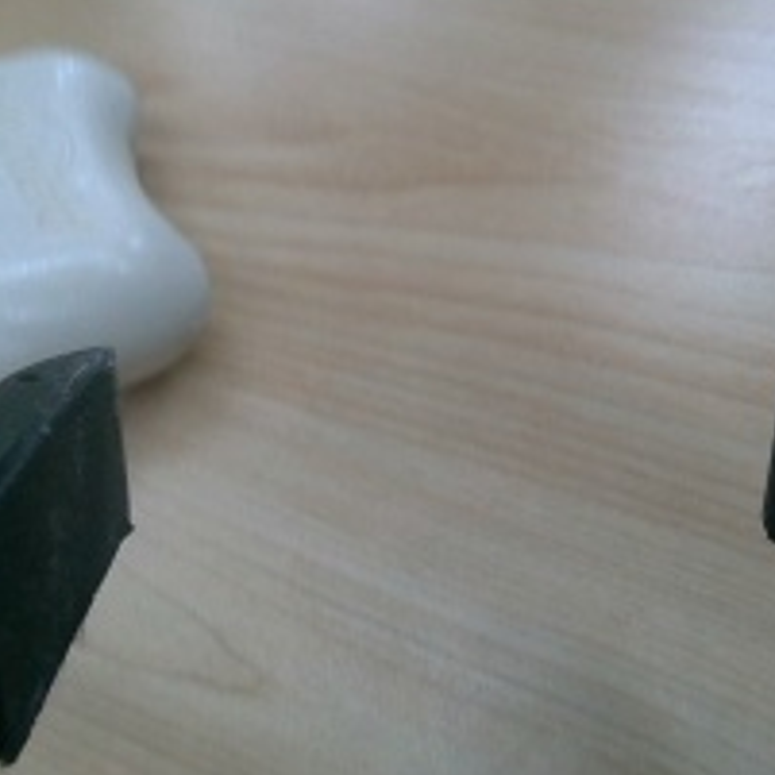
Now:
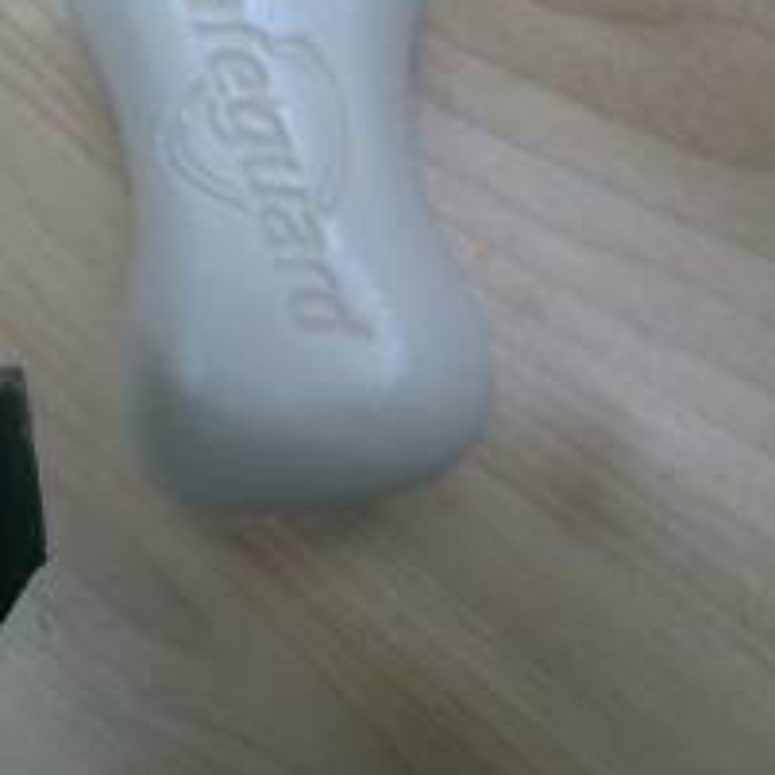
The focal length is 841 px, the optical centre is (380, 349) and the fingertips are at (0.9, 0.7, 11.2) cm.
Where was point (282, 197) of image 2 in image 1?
[29, 172]
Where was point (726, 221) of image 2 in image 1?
[390, 218]
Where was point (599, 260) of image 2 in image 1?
[306, 254]
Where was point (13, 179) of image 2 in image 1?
out of view
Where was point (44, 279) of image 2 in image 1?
out of view
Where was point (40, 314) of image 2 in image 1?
out of view
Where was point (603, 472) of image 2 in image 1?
[336, 373]
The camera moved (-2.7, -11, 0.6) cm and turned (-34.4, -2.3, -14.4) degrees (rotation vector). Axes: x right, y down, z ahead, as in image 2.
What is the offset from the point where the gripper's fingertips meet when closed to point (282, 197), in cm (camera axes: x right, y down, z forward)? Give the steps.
Match in image 1: (29, 172)
Lens distortion: small
Corrected for the turn = (29, 172) rotated by (34.4, 2.3, 14.4) degrees = (79, -652)
Disparity in y = -652 - 197 = -849 px
Pixels from centre = -652 - 349 = -1001 px
Depth = (focal length · move down - pixels from centre · move ahead) / disparity = (841 · (-11) - (-1001) · 0.6) / (-849) = (-9251 - (-600.6)) / (-849) = -8650.4 / (-849) = 10.2 cm
Right of the camera = (x - centre x) · depth / focal length = (282 - 380) · 10.2 / 841 = -1.2 cm
Down from the camera = (y - centre y) · depth / focal length = (197 - 349) · 10.2 / 841 = -1.8 cm
Offset = (right, down, depth) - fingertips = (-1.2, -1.8, 10.2) - (0.9, 0.7, 11.2) = (-2.1, -2.5, -1.0) cm
Between the fingers? no
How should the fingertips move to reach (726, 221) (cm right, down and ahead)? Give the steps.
Match in image 1: (390, 218)
Lens distortion: small
Corrected for the turn = (390, 218) rotated by (34.4, 2.3, 14.4) degrees = (558, -420)
Disparity in y = -420 - 221 = -641 px
Pixels from centre = -420 - 349 = -769 px
Depth = (focal length · move down - pixels from centre · move ahead) / disparity = (841 · (-11) - (-769) · 0.6) / (-641) = (-9251 - (-461.4)) / (-641) = -8789.6 / (-641) = 13.7 cm
Right of the camera = (x - centre x) · depth / focal length = (726 - 380) · 13.7 / 841 = 5.6 cm
Down from the camera = (y - centre y) · depth / focal length = (221 - 349) · 13.7 / 841 = -2.1 cm
Offset = (right, down, depth) - fingertips = (5.6, -2.1, 13.7) - (0.9, 0.7, 11.2) = (4.7, -2.8, 2.5) cm
Between the fingers? no
